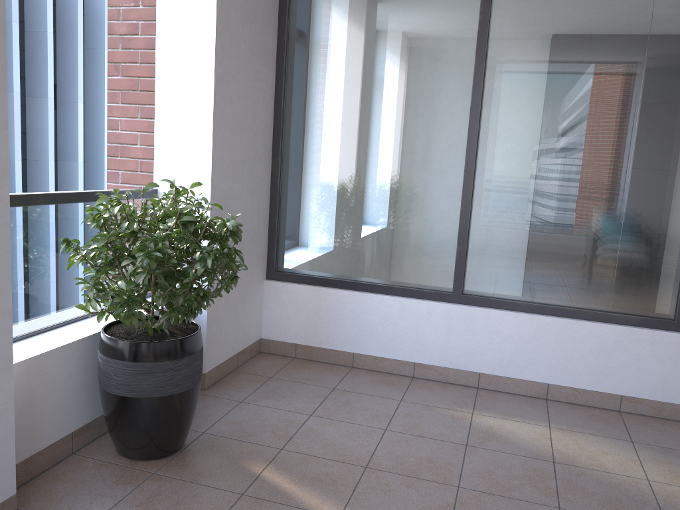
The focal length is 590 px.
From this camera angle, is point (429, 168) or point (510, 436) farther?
point (429, 168)

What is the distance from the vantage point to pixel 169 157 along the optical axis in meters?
3.17

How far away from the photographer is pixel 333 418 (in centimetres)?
305

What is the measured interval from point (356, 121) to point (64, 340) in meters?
2.11

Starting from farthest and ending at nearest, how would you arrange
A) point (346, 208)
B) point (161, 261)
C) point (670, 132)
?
point (346, 208), point (670, 132), point (161, 261)

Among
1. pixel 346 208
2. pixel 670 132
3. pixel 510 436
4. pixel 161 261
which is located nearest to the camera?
pixel 161 261

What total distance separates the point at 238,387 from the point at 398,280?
118cm

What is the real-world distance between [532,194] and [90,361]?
2.51 m

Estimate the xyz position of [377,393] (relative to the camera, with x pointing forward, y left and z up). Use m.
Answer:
(3.42, -0.22, -0.80)

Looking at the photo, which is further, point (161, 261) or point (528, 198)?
point (528, 198)

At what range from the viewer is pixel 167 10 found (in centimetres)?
306

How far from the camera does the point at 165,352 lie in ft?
7.86

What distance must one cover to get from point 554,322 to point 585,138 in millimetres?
1062

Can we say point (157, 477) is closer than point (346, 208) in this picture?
Yes

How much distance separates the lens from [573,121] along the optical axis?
10.9 feet

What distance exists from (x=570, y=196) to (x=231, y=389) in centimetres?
223

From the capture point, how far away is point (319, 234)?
3.85 metres

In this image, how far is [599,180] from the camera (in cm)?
332

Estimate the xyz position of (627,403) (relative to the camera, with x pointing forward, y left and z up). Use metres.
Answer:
(3.37, -1.64, -0.85)

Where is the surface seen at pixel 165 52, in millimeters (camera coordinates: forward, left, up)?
(3099, 921, 1064)

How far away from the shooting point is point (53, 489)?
226 cm

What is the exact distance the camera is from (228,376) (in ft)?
11.6

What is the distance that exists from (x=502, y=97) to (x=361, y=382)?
1.88 meters
